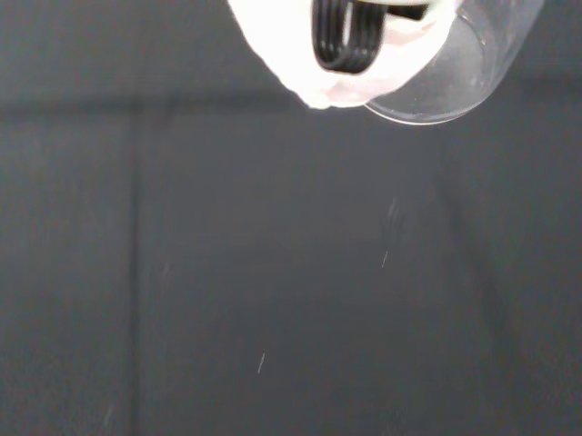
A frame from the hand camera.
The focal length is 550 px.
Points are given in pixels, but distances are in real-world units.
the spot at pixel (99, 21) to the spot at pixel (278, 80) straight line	16.4cm.
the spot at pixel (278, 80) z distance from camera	44.9cm.
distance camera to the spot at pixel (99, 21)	47.5cm.
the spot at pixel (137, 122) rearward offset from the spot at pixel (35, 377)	9.2cm.
